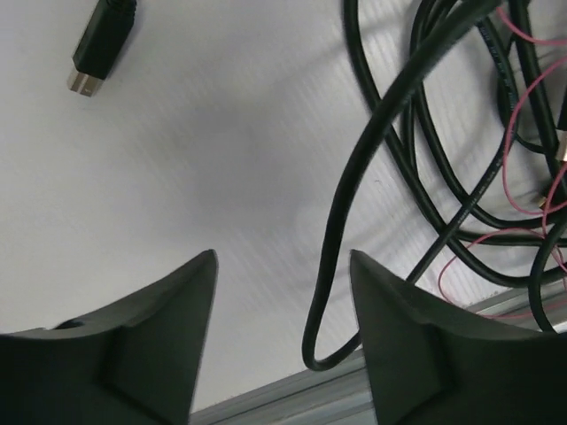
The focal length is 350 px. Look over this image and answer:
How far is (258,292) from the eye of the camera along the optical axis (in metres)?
0.218

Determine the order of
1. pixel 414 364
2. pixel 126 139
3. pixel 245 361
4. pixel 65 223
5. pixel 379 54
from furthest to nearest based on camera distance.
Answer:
pixel 245 361, pixel 65 223, pixel 126 139, pixel 379 54, pixel 414 364

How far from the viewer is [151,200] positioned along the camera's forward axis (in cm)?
19.4

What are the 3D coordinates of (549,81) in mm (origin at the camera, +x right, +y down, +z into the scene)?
(121, -63, 158)

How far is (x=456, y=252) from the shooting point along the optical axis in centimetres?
18.2

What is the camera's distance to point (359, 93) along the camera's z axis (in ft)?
0.549

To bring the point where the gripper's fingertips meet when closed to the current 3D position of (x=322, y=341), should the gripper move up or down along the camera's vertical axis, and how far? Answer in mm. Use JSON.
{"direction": "down", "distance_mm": 66}

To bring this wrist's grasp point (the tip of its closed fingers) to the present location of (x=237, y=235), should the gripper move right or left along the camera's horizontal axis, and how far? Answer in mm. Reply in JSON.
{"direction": "left", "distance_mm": 26}

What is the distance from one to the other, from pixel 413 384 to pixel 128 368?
0.201ft

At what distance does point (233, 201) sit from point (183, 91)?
6.1cm

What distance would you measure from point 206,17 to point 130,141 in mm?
72

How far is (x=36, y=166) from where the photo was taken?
0.188m

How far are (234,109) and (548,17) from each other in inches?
5.71

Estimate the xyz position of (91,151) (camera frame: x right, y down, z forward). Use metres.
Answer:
(-0.103, -0.035, 0.184)

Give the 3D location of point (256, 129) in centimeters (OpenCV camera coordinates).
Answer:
(-1.5, -4.5, 17.6)

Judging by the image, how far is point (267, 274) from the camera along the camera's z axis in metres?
0.213

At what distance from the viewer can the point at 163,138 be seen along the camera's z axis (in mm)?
180

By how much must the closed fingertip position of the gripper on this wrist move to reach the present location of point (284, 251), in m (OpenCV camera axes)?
(0.001, 0.003, 0.056)

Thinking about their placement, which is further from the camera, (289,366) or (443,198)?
(289,366)

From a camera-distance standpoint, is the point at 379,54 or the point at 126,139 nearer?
the point at 379,54

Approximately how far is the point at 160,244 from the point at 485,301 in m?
0.204

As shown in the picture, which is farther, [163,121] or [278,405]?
[278,405]

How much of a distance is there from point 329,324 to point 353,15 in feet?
0.576

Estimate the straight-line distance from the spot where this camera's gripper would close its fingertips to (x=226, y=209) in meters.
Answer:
0.060

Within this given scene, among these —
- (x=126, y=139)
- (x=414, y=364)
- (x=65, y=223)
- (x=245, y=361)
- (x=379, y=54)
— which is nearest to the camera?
(x=414, y=364)

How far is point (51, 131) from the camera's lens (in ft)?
0.590

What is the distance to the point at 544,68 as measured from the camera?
0.515 ft
